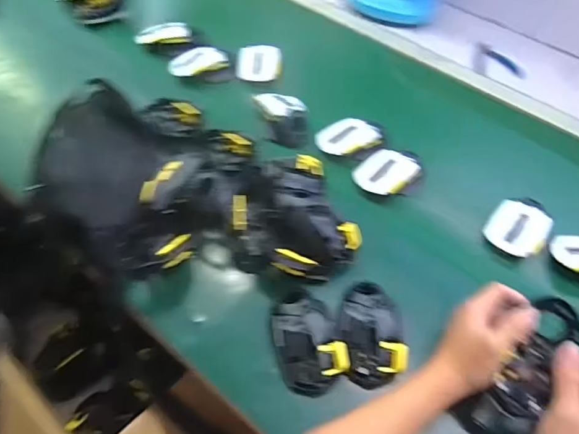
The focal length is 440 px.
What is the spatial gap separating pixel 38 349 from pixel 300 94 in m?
0.856

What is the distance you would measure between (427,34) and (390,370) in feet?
2.494

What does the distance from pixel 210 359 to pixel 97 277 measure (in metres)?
0.175

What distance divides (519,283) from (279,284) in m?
0.316

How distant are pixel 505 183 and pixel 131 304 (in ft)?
2.720

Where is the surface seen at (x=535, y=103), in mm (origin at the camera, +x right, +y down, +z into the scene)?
(460, -212, 820)

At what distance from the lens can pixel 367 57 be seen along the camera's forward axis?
1.100 m

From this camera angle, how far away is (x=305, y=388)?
0.457 m

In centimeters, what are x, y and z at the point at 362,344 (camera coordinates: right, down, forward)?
(7.7, 13.4, 46.5)

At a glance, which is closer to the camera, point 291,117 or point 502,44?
point 291,117

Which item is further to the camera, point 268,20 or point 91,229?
point 268,20

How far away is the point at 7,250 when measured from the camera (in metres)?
0.753

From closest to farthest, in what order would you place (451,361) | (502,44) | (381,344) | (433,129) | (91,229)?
(451,361) → (381,344) → (91,229) → (502,44) → (433,129)

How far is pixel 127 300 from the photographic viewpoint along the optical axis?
19.55 inches

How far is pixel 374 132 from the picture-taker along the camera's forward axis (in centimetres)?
66.4

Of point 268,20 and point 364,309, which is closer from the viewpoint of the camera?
point 364,309

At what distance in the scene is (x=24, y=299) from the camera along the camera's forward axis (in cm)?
76.5

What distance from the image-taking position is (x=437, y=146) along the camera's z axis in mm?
1080

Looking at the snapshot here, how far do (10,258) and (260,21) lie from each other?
2.659ft

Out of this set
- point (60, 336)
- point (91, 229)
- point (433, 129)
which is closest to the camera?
point (91, 229)

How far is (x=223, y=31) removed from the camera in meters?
1.160

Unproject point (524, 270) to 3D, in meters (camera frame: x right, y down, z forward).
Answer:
(0.307, 0.070, 0.574)

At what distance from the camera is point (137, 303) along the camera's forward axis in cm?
50.2
